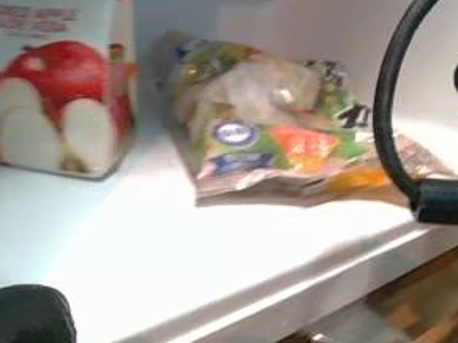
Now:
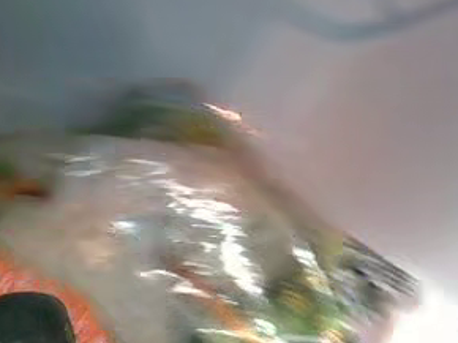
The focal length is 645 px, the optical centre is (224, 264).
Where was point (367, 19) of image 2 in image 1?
out of view
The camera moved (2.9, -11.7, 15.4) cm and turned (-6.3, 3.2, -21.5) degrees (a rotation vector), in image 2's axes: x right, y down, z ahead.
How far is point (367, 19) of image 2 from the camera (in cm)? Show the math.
Match in image 1: out of view, so can't triangulate
Depth: about 25.8 cm
